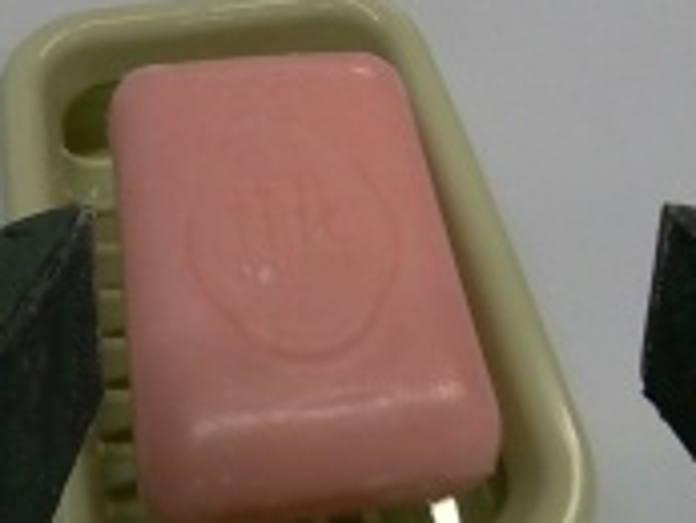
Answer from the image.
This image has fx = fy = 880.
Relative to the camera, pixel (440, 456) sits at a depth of 12.7 cm.
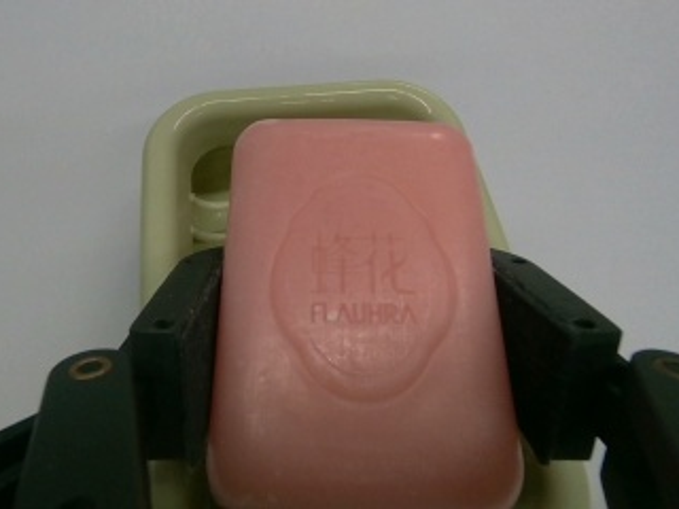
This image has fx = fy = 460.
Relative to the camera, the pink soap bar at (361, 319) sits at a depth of 7.8 cm.
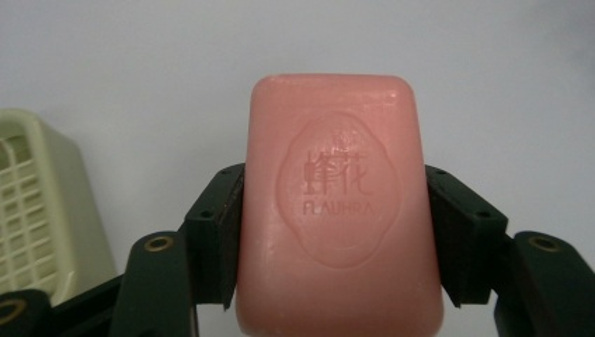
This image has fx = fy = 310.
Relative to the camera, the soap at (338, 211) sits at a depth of 7.8 cm.
